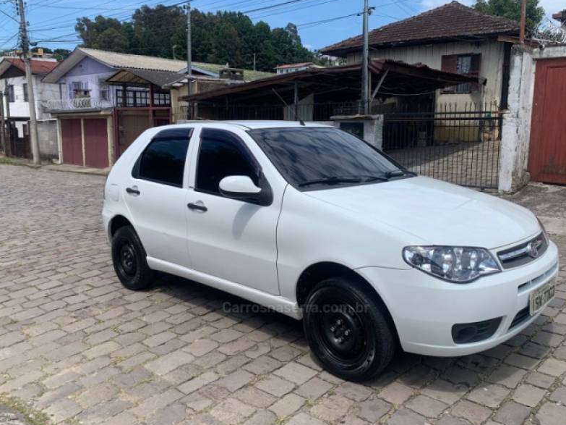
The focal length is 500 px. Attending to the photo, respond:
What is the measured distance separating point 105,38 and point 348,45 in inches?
1516

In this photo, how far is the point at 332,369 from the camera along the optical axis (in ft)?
11.0

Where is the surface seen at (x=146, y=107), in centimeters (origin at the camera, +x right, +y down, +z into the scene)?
(-570, -438, 2082)

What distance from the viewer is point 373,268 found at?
2993 mm

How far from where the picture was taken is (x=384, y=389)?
3206 millimetres

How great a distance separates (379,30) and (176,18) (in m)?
36.7

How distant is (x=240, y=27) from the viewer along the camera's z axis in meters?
53.1

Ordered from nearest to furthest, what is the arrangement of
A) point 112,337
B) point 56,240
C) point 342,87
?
point 112,337
point 56,240
point 342,87

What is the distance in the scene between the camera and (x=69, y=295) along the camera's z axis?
5.13 m

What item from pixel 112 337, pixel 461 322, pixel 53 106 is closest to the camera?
pixel 461 322

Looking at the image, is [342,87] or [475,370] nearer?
[475,370]

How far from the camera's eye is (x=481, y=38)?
1840 centimetres

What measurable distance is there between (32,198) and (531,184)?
38.8ft

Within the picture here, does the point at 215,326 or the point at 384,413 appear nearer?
the point at 384,413

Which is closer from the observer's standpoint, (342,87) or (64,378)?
(64,378)

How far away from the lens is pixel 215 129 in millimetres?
4268

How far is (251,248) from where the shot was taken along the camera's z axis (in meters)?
3.72

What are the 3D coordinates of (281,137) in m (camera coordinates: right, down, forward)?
(-0.01, -0.62, 4.10)

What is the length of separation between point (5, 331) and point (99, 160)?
2043cm

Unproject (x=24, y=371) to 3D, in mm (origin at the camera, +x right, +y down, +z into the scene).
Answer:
(-1818, 1120, 3584)

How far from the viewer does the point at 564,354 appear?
11.8ft

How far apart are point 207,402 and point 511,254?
82.4 inches

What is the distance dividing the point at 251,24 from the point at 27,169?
36.1m
